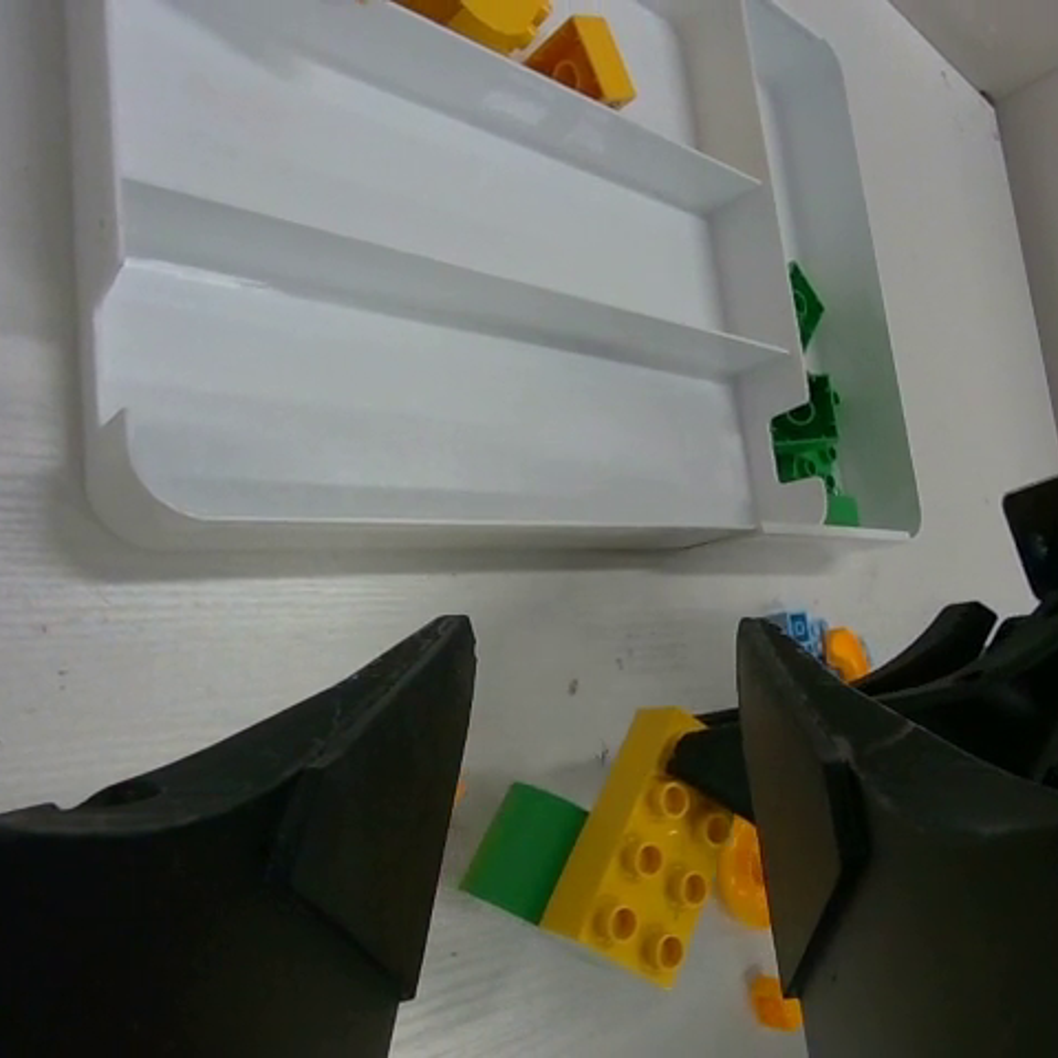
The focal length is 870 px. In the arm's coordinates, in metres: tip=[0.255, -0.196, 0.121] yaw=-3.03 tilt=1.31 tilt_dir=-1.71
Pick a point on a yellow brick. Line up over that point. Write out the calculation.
Yellow brick: pixel (638, 876)
Where the gripper would land: (316, 704)
Error right in the picture ≈ 0.059 m
Error up in the picture ≈ -0.043 m
Picture right, in the arm's axes = (cos(yaw), sin(yaw)) = (cos(-3.03), sin(-3.03)) = (-0.994, -0.111)
Picture up, in the arm's axes = (-sin(yaw), cos(yaw)) = (0.111, -0.994)
Move = error right × picture right + error up × picture up = 0.059 × (-0.994, -0.111) + (-0.043) × (0.111, -0.994) = (-0.063, 0.036) m
Target = tip + move = (0.255, -0.196) + (-0.063, 0.036) = (0.192, -0.160) m
Distance to move = √((-0.063)² + 0.036²) = 0.073 m
Already lined up (within 0.02 m)? 0.073 ≥ 0.02, so no
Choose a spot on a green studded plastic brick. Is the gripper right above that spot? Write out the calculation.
Green studded plastic brick: pixel (536, 827)
Where the gripper would land: (316, 704)
Error right in the picture ≈ 0.047 m
Error up in the picture ≈ -0.031 m
Picture right, in the arm's axes = (cos(yaw), sin(yaw)) = (cos(-3.03), sin(-3.03)) = (-0.994, -0.111)
Picture up, in the arm's axes = (-sin(yaw), cos(yaw)) = (0.111, -0.994)
Move = error right × picture right + error up × picture up = 0.047 × (-0.994, -0.111) + (-0.031) × (0.111, -0.994) = (-0.050, 0.026) m
Target = tip + move = (0.255, -0.196) + (-0.050, 0.026) = (0.205, -0.170) m
Distance to move = √((-0.050)² + 0.026²) = 0.056 m
Lined up (within 0.02 m)? 0.056 ≥ 0.02, so no
